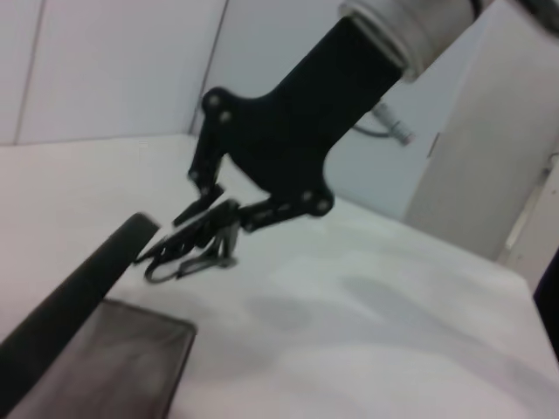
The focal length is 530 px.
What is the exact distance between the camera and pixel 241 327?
0.388m

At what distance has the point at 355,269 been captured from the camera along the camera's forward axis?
0.587 meters

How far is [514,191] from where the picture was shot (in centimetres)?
158.6

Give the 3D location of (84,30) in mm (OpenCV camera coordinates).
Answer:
(-211, -202, 598)

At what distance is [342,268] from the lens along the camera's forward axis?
57.7cm

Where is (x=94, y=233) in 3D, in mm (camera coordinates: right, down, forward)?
(-151, 18, 450)

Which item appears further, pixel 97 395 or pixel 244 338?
pixel 244 338

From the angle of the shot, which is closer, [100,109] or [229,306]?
[229,306]

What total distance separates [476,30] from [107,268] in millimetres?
712

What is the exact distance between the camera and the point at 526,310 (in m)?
0.653

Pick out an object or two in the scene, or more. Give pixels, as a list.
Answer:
- black glasses (191, 248)

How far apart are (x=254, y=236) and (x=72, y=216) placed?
19.0 cm

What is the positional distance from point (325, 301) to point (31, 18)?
15.42 inches

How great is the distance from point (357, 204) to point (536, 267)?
44.77 inches

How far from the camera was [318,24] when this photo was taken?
0.841 meters

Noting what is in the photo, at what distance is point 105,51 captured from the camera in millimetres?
646

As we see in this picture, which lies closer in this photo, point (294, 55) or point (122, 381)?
point (122, 381)

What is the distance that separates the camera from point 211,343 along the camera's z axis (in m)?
0.355
